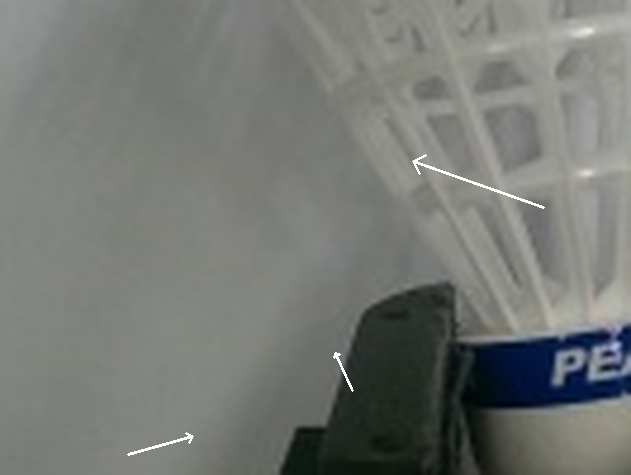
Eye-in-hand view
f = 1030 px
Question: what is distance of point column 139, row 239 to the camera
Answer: 5 inches or so.

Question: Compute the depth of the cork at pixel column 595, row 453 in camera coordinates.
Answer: I'd estimate 3 inches.

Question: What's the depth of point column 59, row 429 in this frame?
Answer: About 5 inches.

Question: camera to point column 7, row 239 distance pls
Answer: 5 inches.

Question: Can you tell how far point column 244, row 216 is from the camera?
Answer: Estimated at 5 inches.

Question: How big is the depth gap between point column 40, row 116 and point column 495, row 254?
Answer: Something like 2 inches.

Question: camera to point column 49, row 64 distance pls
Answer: 5 inches, roughly.

